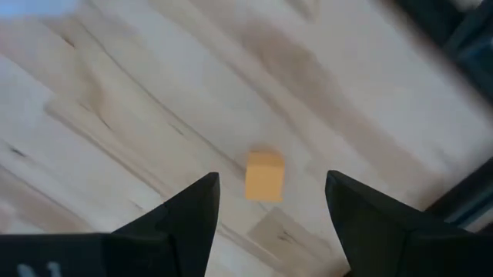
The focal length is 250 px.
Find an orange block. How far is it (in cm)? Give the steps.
Location: (264, 180)
Edge pixels: (263, 200), (266, 152)
Span in pixels = √((266 - 263)² + (200 - 152)²) = 48 px
Physical span ≈ 4.1 cm
Distance from the camera = focal length · physical span / span in pixels = 250 · 4.1 / 48 = 21.4 cm
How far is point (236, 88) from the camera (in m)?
0.207
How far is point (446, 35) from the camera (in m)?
0.180
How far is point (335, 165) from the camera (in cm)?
22.3
